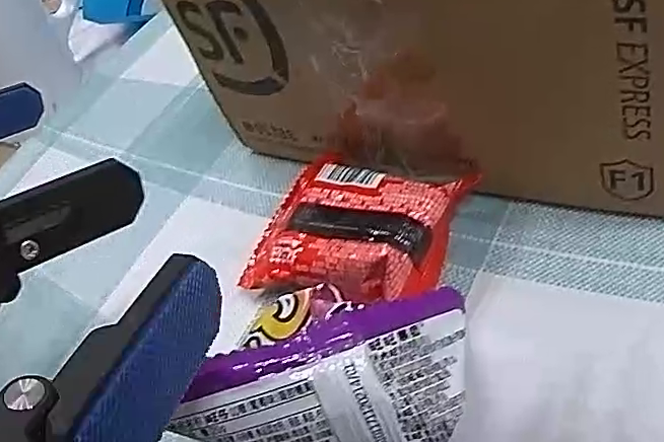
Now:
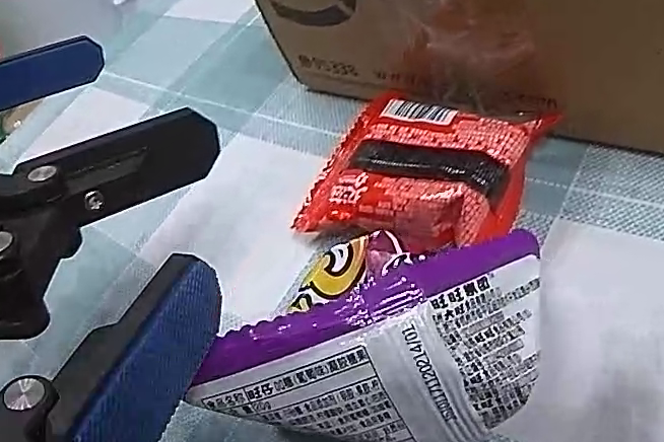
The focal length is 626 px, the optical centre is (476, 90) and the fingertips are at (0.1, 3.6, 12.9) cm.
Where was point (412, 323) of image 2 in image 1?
[352, 361]
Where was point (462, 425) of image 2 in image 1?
out of view
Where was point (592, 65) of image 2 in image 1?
[505, 129]
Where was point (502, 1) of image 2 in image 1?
[416, 73]
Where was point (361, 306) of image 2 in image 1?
[308, 345]
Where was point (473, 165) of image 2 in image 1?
[397, 227]
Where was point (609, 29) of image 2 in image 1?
[516, 97]
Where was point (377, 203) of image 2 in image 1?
[311, 262]
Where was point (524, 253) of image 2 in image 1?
[449, 307]
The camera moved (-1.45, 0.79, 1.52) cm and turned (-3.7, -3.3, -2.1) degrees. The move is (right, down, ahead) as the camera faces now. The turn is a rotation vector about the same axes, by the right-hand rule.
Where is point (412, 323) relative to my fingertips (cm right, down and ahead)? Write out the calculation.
In image 1: (352, 361)
Lens distortion: too large to triangulate
Estimated depth ≈ 11.8 cm
Right of the camera ≈ -1.3 cm
Down from the camera ≈ 4.7 cm
Offset = (right, down, depth) - fingertips = (-1.3, 4.7, 11.8) - (0.1, 3.6, 12.9) = (-1.4, 1.1, -1.1) cm
Between the fingers? yes
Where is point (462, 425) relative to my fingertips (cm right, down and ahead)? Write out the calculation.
In image 1: out of view, so can't triangulate
Estimated depth ≈ 12.6 cm
Right of the camera ≈ -0.3 cm
Down from the camera ≈ 7.5 cm
Offset = (right, down, depth) - fingertips = (-0.3, 7.5, 12.6) - (0.1, 3.6, 12.9) = (-0.4, 3.9, -0.3) cm
Between the fingers? no
